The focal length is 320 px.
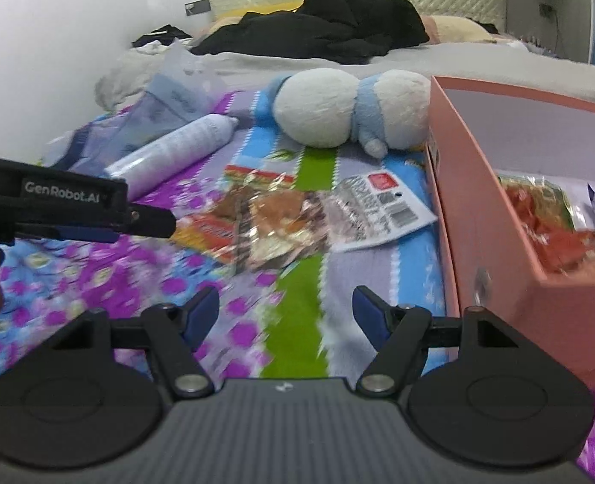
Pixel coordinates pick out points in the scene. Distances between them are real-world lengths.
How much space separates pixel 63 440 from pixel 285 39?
791 millimetres

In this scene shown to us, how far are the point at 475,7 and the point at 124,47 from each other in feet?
6.916

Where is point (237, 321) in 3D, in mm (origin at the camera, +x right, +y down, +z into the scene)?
(-45, 61, 233)

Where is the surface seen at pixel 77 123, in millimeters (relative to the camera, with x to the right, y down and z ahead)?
(-1045, -541, 1163)

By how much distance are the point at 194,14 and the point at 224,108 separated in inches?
68.37

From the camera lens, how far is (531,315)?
9.9 centimetres

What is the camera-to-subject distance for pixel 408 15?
26.43 inches

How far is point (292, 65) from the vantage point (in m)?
0.599

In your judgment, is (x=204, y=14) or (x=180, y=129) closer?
(x=180, y=129)

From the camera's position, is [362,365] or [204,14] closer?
[362,365]

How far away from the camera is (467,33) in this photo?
84.9 cm

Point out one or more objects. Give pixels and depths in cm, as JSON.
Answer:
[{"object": "box", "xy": [482, 216], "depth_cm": 15.6}, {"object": "white packet", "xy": [379, 207], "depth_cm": 30.8}, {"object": "foil packet", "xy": [280, 225], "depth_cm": 31.2}]

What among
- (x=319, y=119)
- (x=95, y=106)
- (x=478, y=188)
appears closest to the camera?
(x=478, y=188)

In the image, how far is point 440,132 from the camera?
0.272m

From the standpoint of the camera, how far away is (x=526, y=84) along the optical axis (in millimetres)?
471

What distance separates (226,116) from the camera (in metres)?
0.482

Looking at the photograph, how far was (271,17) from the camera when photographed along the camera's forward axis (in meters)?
0.649

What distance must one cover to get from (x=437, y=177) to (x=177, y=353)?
28.5cm
